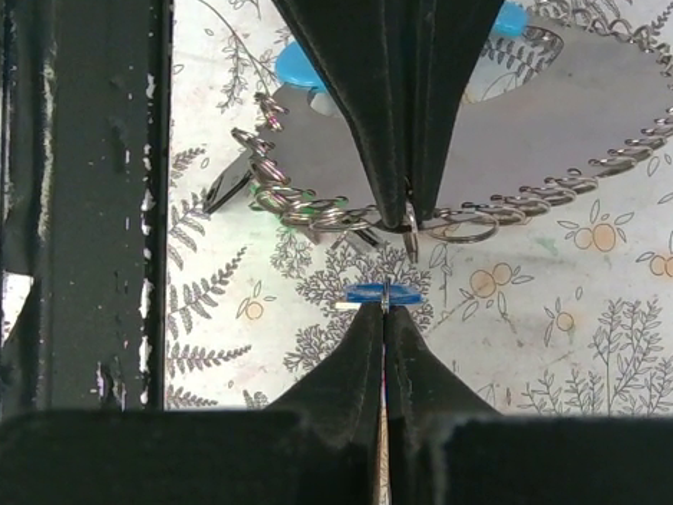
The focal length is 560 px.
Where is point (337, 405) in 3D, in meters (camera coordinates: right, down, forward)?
(0.000, 0.022, 0.082)

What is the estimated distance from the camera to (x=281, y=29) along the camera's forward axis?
24.9 cm

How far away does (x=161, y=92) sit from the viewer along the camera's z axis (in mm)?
250

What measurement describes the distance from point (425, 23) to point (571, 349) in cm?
19.6

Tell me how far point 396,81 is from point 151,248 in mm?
171

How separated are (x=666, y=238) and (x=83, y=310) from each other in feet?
0.857

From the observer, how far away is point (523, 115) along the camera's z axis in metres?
0.176

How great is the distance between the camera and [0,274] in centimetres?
24.7

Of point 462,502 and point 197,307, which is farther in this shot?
point 197,307

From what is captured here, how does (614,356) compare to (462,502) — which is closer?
(462,502)

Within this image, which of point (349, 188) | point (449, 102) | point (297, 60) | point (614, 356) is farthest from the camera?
point (614, 356)

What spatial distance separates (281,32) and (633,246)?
0.186 metres

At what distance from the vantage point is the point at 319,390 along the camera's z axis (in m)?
0.089

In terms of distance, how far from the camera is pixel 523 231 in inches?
9.72

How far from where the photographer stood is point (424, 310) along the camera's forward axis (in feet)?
0.811

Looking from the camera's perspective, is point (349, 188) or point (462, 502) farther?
point (349, 188)

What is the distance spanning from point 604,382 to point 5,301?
263 mm

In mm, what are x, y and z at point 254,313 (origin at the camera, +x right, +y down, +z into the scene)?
(-35, 26, 248)

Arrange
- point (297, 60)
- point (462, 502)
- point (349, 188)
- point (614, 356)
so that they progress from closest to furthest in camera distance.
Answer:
point (462, 502), point (349, 188), point (297, 60), point (614, 356)

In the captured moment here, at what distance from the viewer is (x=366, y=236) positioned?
0.246 metres

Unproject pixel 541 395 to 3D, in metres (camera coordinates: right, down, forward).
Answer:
(0.093, 0.064, 0.246)

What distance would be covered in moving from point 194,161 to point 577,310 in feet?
0.600

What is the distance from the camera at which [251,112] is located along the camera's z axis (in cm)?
24.9
